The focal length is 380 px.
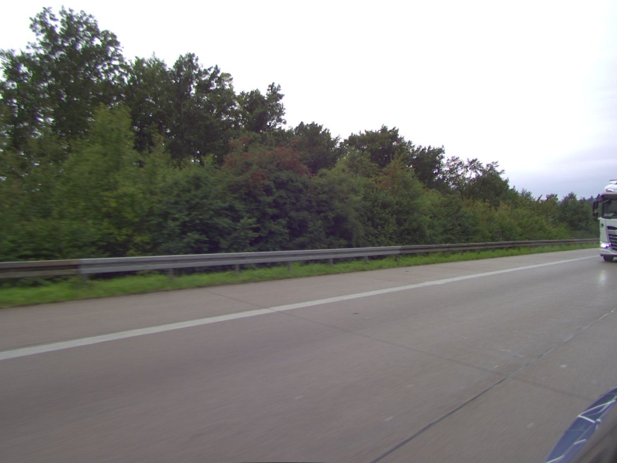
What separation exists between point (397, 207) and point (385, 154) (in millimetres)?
47001

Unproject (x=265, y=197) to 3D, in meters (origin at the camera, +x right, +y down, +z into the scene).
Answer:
(-1.75, -1.33, 15.50)

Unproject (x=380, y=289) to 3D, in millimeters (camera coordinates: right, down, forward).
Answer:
(1701, 1332, 9289)

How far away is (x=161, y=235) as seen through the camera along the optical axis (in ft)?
41.5

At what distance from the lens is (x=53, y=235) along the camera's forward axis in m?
10.2

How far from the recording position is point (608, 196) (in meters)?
19.2

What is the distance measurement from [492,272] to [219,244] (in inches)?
370

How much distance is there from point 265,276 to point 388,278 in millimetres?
3601

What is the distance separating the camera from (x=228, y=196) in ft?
48.1

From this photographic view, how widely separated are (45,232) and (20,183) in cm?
274

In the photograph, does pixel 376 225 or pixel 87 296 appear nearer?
pixel 87 296

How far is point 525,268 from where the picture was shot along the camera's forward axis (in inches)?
581

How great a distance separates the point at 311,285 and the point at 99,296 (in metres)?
4.83

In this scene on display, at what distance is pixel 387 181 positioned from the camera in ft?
71.9

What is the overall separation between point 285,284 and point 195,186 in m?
6.08

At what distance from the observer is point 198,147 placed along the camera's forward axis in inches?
1552

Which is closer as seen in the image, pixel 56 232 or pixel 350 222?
pixel 56 232

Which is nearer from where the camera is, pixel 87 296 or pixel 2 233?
pixel 87 296

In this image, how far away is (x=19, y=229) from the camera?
1002cm

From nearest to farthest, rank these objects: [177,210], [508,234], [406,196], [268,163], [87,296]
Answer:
[87,296]
[177,210]
[268,163]
[406,196]
[508,234]

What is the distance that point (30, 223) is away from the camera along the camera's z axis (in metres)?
10.5

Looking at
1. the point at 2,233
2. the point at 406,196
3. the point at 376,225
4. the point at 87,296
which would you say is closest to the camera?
the point at 87,296

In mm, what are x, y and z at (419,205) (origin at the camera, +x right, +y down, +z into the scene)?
(6205, -1432, 21985)
